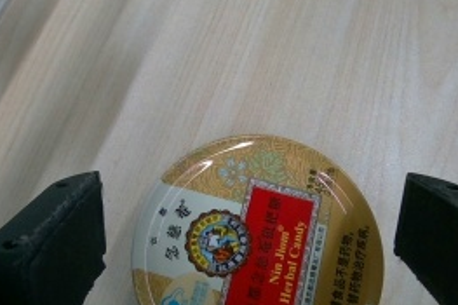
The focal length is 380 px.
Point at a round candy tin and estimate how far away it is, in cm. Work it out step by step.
Position in the image: (260, 267)
Endpoints: (133, 256), (382, 256)
Size in pixels = 382 - 133 = 249 px
Physical size ≈ 6.9 cm
Distance from the camera = focal length * physical size / size in pixels = 380 * 6.9 / 249 = 10.5 cm
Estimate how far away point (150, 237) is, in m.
0.105
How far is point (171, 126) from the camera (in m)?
0.140
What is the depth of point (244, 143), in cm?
11.3
